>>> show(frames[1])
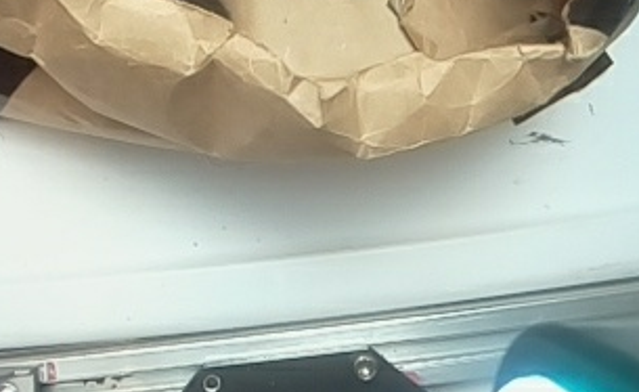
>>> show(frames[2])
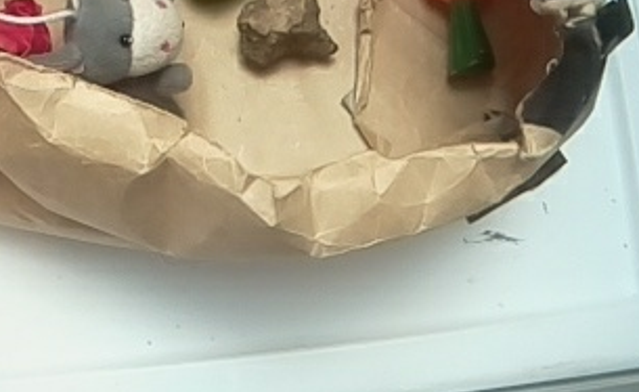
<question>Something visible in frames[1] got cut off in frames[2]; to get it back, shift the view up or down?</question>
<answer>Down.</answer>
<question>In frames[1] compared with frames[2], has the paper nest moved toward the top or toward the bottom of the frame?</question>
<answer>Toward the top.</answer>
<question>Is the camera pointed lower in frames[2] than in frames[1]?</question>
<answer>No.</answer>
